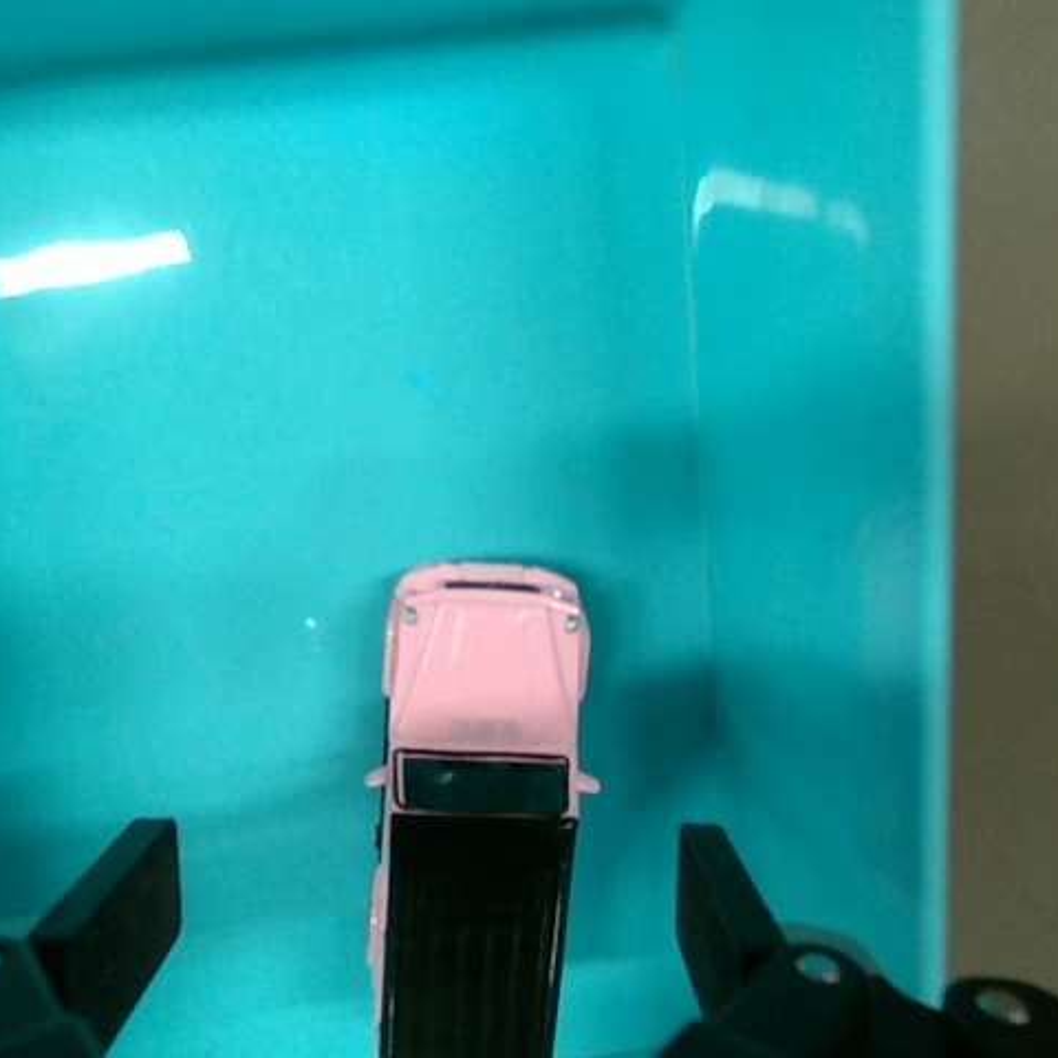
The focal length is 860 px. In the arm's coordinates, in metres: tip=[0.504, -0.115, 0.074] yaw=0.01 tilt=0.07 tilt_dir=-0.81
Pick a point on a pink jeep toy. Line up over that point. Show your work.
Pink jeep toy: pixel (479, 776)
Spot straight below the gripper: (436, 763)
Error right in the picture ~ 0.009 m
Error up in the picture ~ -0.004 m
Picture right, in the arm's axes = (cos(yaw), sin(yaw)) = (cos(0.01), sin(0.01)) = (1.000, 0.010)
Picture up, in the arm's axes = (-sin(yaw), cos(yaw)) = (-0.010, 1.000)
Move = error right * picture right + error up * picture up = 0.009 * (1.000, 0.010) + (-0.004) * (-0.010, 1.000) = (0.009, -0.004) m
New position = tip + move = (0.504, -0.115) + (0.009, -0.004) = (0.513, -0.119) m
Length of the move = sqrt(0.009**2 + (-0.004)**2) = 0.010 m
Already lined up (within 0.02 m)? 0.010 < 0.02, so yes
